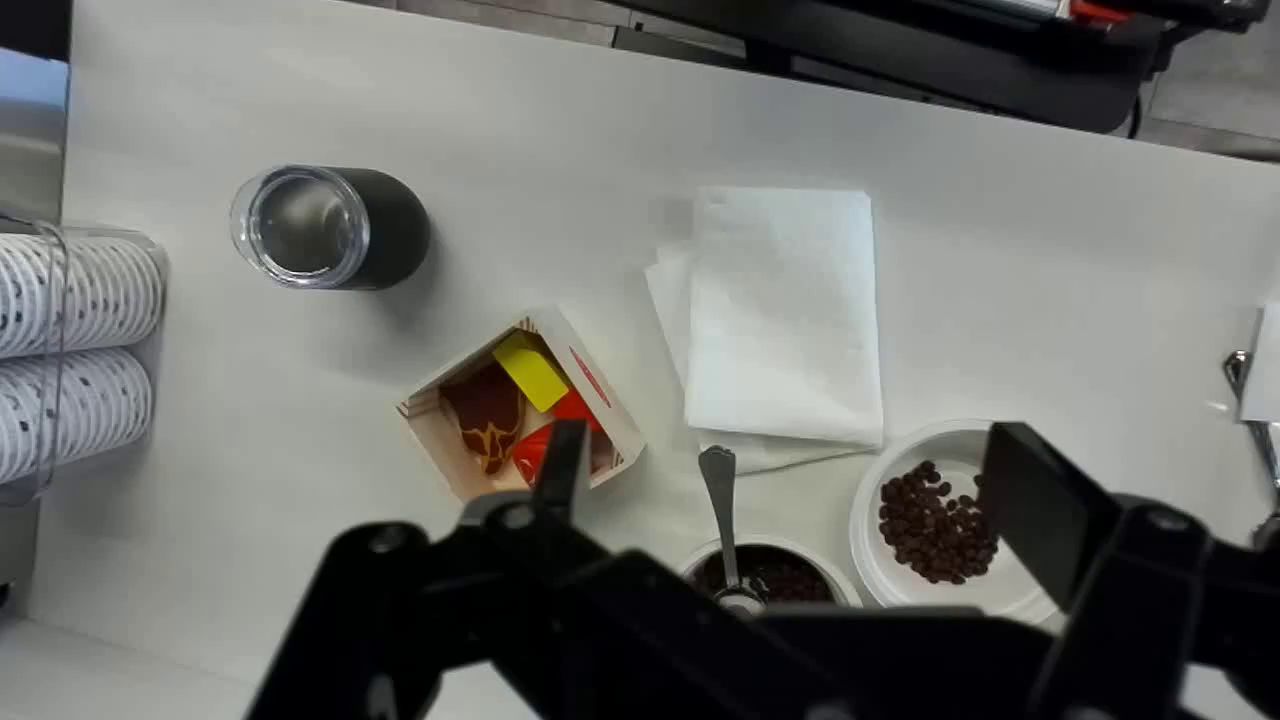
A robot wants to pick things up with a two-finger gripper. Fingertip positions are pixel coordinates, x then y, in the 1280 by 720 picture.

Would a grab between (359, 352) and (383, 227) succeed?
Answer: No

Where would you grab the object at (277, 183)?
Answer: [[328, 162], [331, 293]]

